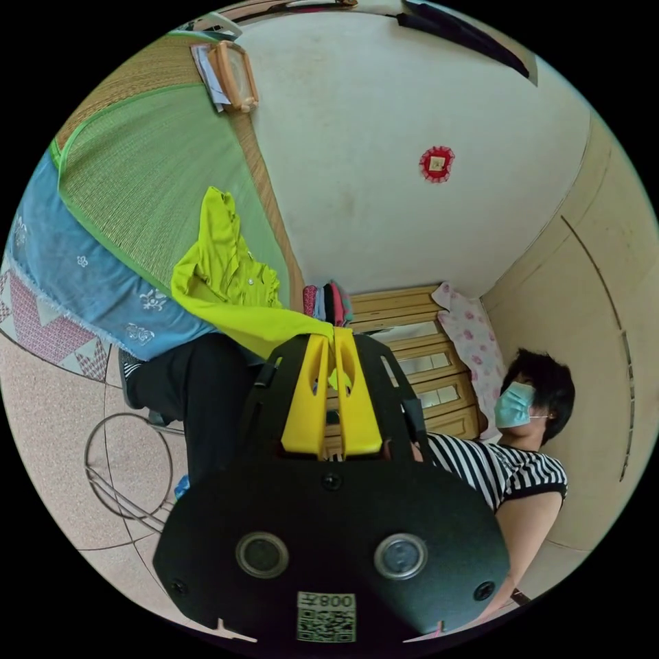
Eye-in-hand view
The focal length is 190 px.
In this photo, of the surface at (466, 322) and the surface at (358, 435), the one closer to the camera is the surface at (358, 435).
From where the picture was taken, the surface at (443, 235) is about 142.8 cm away.
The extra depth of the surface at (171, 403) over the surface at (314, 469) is 29.9 cm.
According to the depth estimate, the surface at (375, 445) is 6.1 cm from the camera.
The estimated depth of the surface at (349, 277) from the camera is 191.5 cm.
